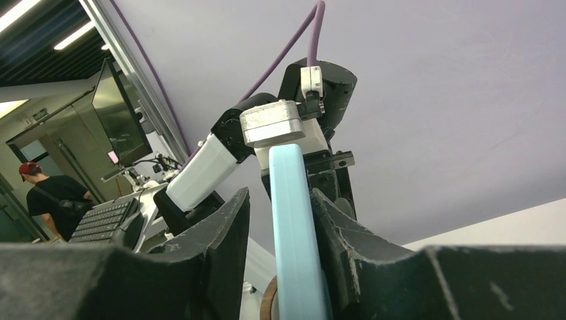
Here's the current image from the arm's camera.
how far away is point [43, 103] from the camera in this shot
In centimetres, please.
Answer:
447.7 centimetres
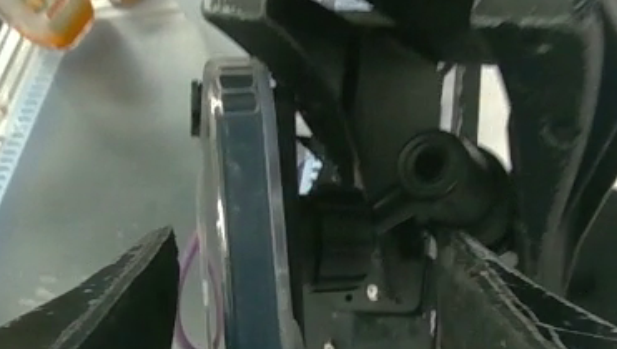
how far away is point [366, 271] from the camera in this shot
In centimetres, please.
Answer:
17.7 centimetres
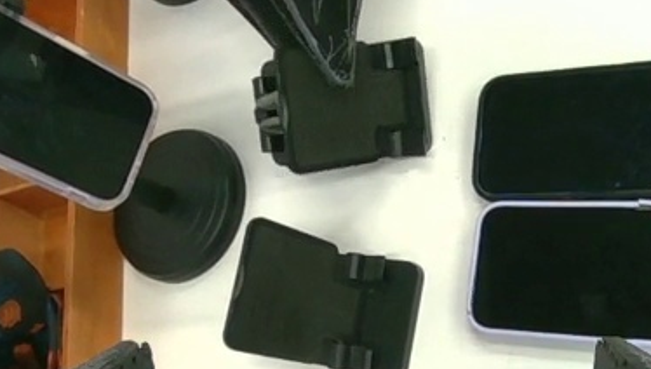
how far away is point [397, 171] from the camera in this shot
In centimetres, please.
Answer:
47.3 centimetres
